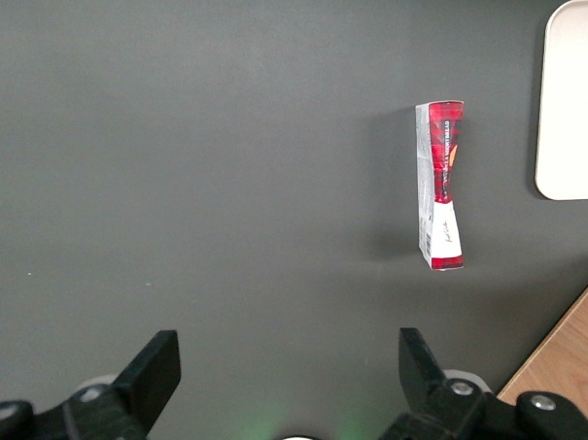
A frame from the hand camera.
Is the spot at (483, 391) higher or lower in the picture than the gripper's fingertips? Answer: The spot at (483, 391) is lower in the picture.
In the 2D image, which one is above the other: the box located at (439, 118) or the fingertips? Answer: The box located at (439, 118) appears above the fingertips in the 2D image.
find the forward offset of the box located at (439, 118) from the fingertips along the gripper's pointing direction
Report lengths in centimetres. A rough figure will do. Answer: 30 cm forward.
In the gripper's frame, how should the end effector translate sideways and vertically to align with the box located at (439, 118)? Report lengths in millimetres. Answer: It's 161 mm right and 113 mm up in the gripper's frame.
